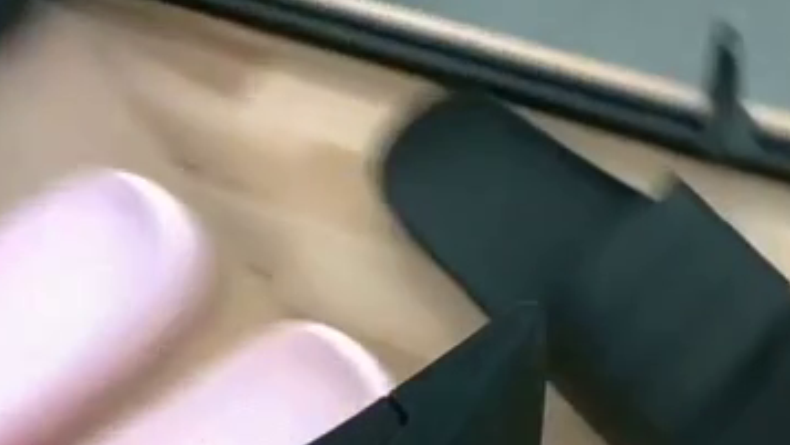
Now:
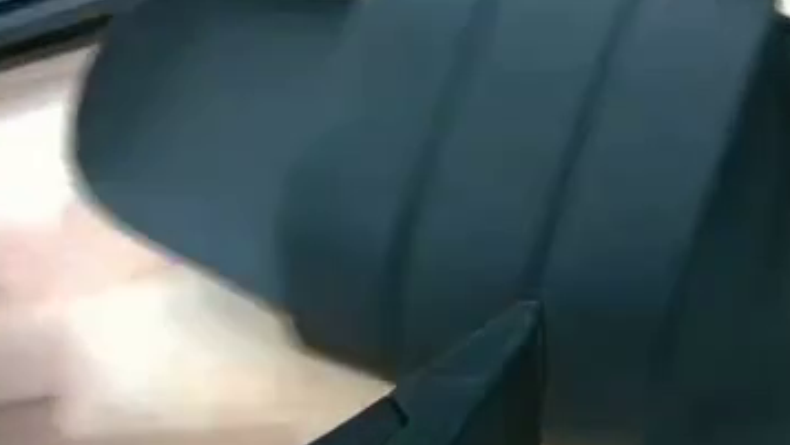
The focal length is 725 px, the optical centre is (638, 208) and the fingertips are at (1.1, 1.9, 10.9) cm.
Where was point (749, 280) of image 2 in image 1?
[740, 403]
